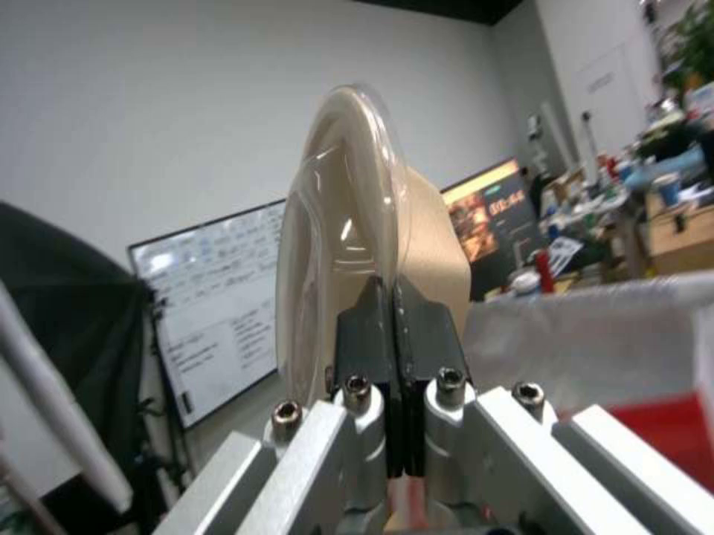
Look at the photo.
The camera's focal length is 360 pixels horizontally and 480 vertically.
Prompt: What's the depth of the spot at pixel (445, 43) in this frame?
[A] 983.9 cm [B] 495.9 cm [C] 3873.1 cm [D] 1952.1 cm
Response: [B] 495.9 cm

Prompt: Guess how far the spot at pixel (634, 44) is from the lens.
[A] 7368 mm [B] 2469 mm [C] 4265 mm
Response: [C] 4265 mm

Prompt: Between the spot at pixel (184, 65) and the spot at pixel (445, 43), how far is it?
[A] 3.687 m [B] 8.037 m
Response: [A] 3.687 m

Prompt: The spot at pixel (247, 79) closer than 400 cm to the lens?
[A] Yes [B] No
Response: [A] Yes

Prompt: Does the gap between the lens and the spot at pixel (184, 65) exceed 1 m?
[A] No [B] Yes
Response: [B] Yes

